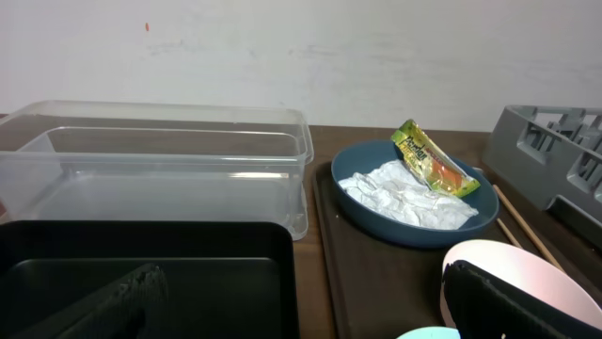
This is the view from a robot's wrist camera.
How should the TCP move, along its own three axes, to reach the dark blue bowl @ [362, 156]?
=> right by 0.088 m; down by 0.111 m; forward by 0.347 m
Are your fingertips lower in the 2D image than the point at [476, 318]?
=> no
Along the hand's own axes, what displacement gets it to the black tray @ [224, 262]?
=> left by 0.079 m; down by 0.146 m; forward by 0.163 m
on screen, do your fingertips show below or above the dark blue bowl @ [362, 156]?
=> below
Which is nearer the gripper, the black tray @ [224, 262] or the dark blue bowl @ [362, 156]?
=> the black tray
